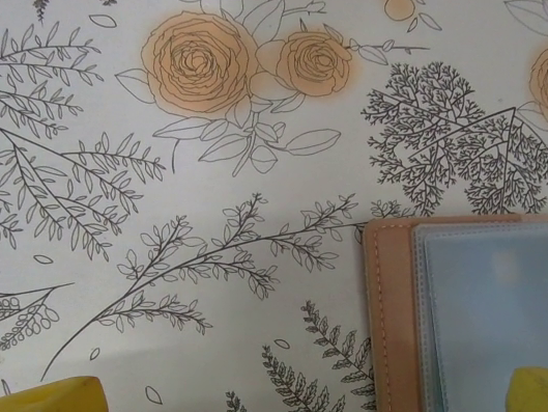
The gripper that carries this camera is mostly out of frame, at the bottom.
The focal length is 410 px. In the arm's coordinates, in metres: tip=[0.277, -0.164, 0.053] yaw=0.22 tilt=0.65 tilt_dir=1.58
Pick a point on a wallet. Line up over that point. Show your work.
Wallet: at (387, 349)
Spot straight below the gripper: (285, 372)
Offset right in the image ≈ 0.033 m
Offset up in the image ≈ 0.007 m
Image right, in the arm's axes = (cos(yaw), sin(yaw)) = (cos(0.22), sin(0.22)) = (0.976, 0.218)
Image up, in the arm's axes = (-sin(yaw), cos(yaw)) = (-0.218, 0.976)
Move = offset right × image right + offset up × image up = 0.033 × (0.976, 0.218) + 0.007 × (-0.218, 0.976) = (0.031, 0.014) m
New position = tip + move = (0.277, -0.164) + (0.031, 0.014) = (0.308, -0.150) m
Length of the move = √(0.031² + 0.014²) = 0.034 m
Lined up before the move (within 0.02 m)? 0.034 ≥ 0.02, so no
